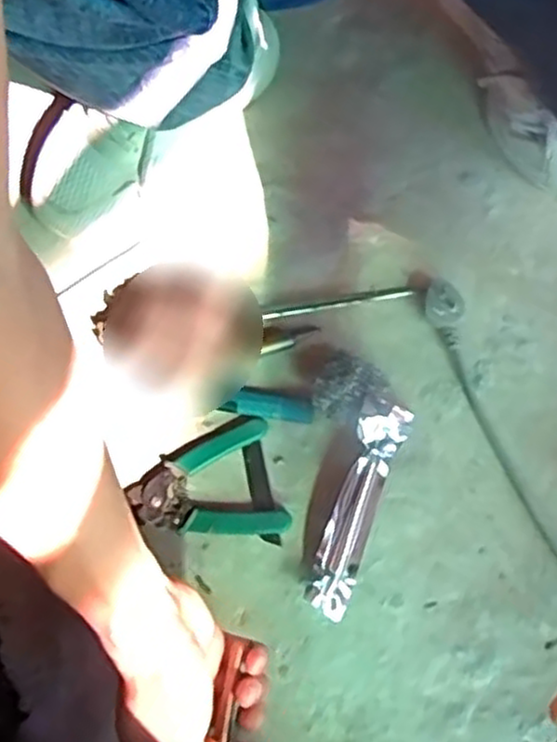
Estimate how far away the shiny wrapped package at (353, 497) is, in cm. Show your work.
Opposite edges: (391, 402), (317, 609)
Actual span ≈ 18.1 cm
Span in the image = √((391 - 317)² + (609 - 402)²) = 220 px
Focal length ≈ 740 px
Depth = focal length · actual span / span in the image = 740 · 18.1 / 220 = 60.9 cm
